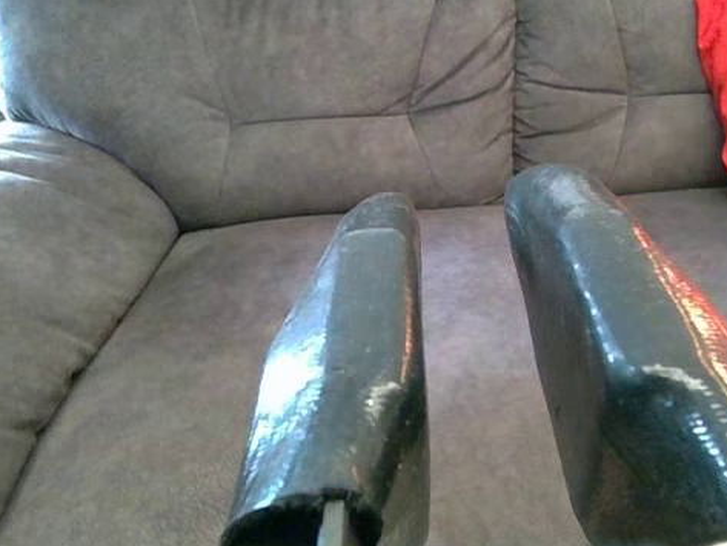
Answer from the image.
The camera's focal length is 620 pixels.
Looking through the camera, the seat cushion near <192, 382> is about 50.7 centimetres away.
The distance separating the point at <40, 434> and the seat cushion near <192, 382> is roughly 11.5 centimetres.
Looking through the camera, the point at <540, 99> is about 77.8 centimetres away.
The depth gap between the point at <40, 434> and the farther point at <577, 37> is 26.2 centimetres.
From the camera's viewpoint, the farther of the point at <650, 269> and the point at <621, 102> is the point at <621, 102>.
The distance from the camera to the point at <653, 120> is 76.1 centimetres.
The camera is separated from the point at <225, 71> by 74.3 centimetres.
